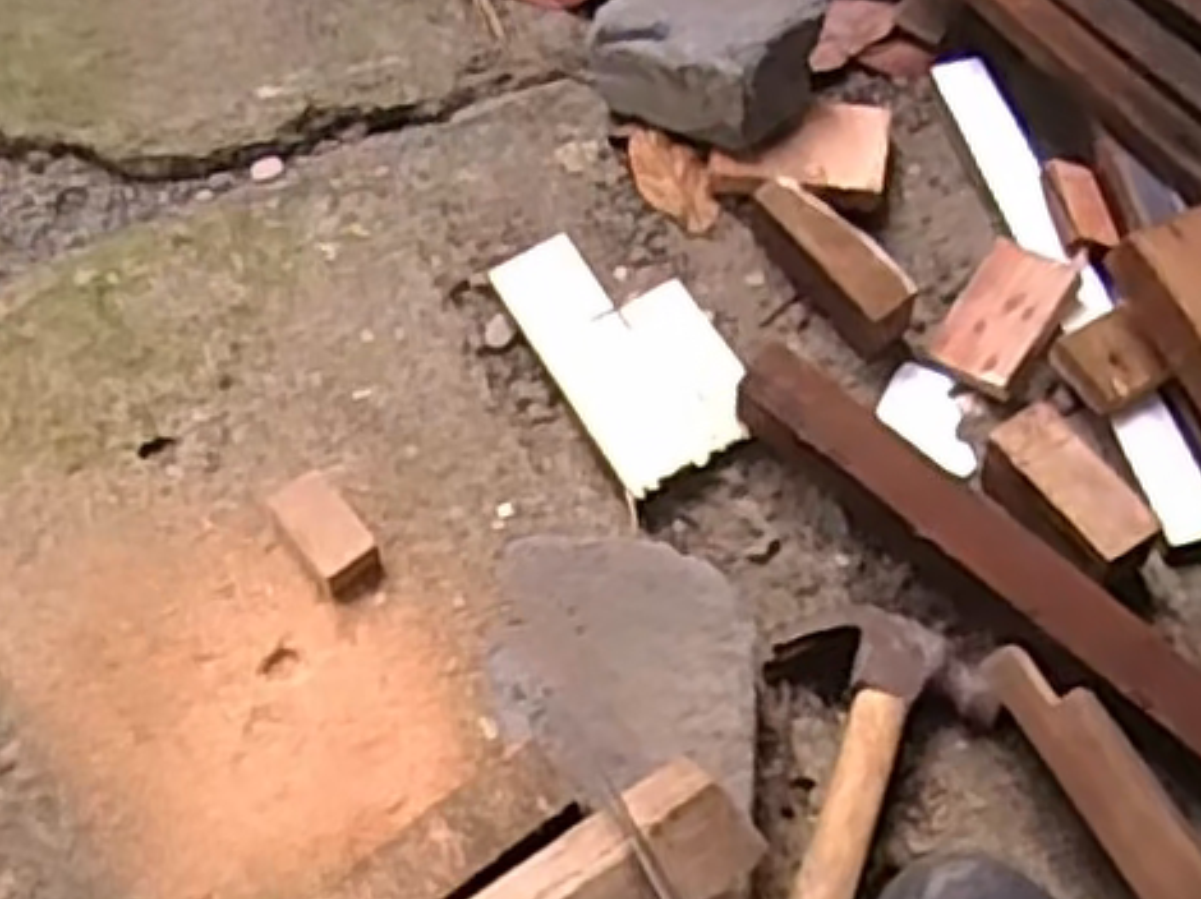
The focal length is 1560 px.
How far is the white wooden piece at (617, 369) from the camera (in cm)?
95.1
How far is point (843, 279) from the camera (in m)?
0.925
